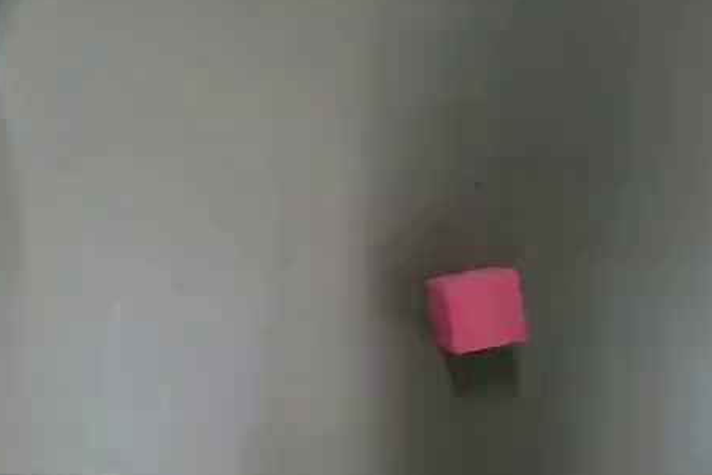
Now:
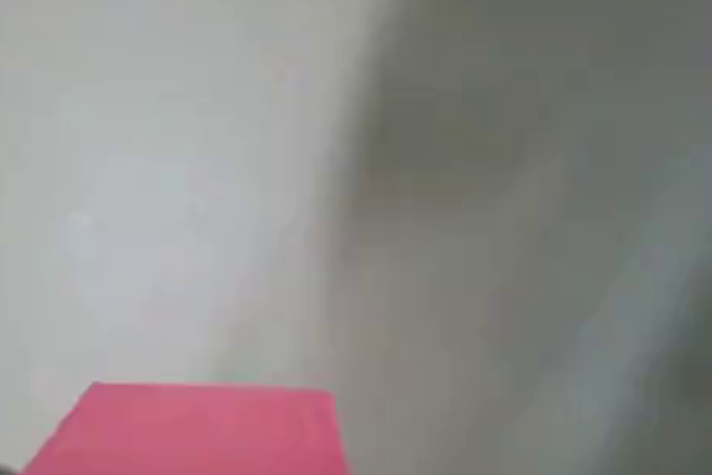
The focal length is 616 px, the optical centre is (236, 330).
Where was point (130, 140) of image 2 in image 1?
[129, 264]
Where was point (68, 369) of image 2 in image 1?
[113, 402]
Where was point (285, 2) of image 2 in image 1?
[192, 186]
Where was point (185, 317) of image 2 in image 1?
[175, 352]
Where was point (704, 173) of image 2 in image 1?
[404, 219]
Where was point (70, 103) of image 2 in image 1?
[96, 253]
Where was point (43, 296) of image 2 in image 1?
[93, 360]
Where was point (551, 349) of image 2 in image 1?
[369, 321]
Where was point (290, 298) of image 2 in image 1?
[228, 327]
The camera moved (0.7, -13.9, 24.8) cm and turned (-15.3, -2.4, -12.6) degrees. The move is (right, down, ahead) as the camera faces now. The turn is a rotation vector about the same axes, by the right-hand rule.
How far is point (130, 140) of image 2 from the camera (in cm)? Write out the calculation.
Same point in image 1: (129, 264)
Lens distortion: small
Corrected for the turn = (129, 264) rotated by (15.3, 2.4, 12.6) degrees = (186, 70)
Parallax in y = 70 - 140 = -70 px
Pixels from centre = 70 - 330 = -260 px
Depth = (focal length * move down - pixels from centre * move ahead) / parallax = (616 * (-13.9) - (-260) * 24.8) / (-70) = (-8562.4 - (-6448)) / (-70) = -2114.4 / (-70) = 30.2 cm
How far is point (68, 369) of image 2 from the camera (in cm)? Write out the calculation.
Same point in image 1: (113, 402)
Lens distortion: small
Corrected for the turn = (113, 402) rotated by (15.3, 2.4, 12.6) degrees = (144, 212)
Parallax in y = 212 - 369 = -157 px
Pixels from centre = 212 - 330 = -118 px
Depth = (focal length * move down - pixels from centre * move ahead) / parallax = (616 * (-13.9) - (-118) * 24.8) / (-157) = (-8562.4 - (-2926.4)) / (-157) = -5636 / (-157) = 35.9 cm
